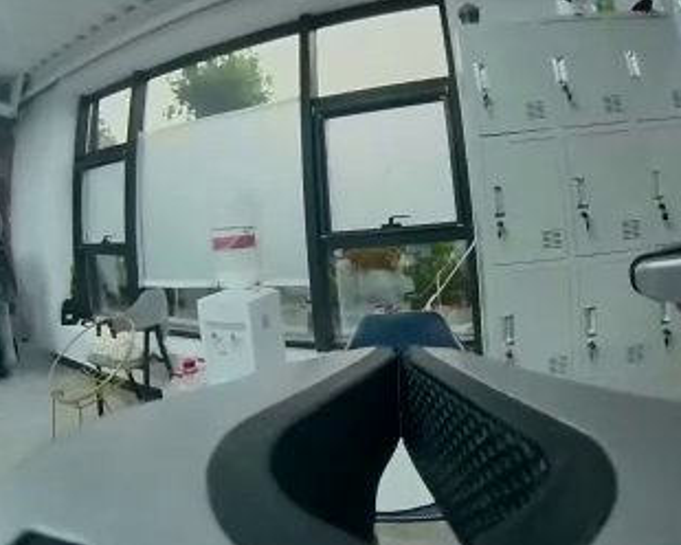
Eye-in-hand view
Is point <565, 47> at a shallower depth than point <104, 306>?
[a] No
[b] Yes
[b] Yes

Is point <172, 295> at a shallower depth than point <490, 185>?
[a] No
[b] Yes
[a] No

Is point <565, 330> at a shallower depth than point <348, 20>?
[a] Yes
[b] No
[a] Yes

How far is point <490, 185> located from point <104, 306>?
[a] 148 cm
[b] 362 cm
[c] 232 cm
[b] 362 cm

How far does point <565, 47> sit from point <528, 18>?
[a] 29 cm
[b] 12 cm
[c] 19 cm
[c] 19 cm

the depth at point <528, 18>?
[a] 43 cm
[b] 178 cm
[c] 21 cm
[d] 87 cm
[d] 87 cm

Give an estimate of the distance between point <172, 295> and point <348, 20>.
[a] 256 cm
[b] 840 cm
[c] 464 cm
[a] 256 cm

